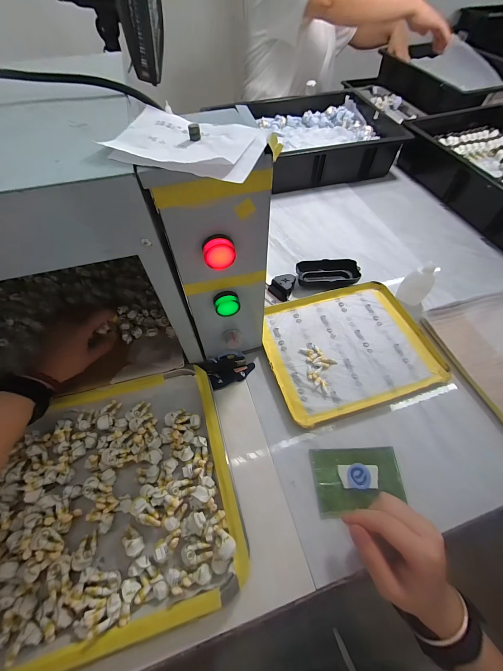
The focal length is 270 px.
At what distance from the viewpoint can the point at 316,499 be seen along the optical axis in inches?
12.12

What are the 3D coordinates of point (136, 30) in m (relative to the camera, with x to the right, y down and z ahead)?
(-0.314, -0.834, 0.729)

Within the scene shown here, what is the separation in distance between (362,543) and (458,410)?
0.228 metres

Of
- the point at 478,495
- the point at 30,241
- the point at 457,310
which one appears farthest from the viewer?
the point at 457,310

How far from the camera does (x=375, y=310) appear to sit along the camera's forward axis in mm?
449

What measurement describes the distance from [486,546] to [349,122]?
1.373 m

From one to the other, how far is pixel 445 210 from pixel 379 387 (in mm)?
479

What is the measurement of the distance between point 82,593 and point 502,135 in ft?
3.700

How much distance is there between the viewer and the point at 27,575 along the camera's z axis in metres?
0.255

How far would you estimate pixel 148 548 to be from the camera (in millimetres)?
285

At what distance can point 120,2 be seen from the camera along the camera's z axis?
67.6 cm

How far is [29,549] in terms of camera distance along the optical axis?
0.263 metres

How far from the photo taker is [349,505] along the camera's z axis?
0.304 metres

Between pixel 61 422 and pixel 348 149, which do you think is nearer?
pixel 61 422

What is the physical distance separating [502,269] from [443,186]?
0.809 feet

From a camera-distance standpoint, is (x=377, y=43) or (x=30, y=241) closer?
(x=30, y=241)

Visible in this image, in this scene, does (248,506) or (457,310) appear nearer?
(248,506)

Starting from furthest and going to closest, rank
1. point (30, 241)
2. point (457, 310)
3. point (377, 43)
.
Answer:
point (377, 43), point (457, 310), point (30, 241)

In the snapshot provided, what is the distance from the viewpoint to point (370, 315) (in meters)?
0.447

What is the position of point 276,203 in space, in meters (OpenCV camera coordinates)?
(0.057, -0.303, 0.612)

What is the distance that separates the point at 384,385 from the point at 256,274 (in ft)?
0.811

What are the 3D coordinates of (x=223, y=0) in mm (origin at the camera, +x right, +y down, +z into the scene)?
(-151, -1792, 1426)

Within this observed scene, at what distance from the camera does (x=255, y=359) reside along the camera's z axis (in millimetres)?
408
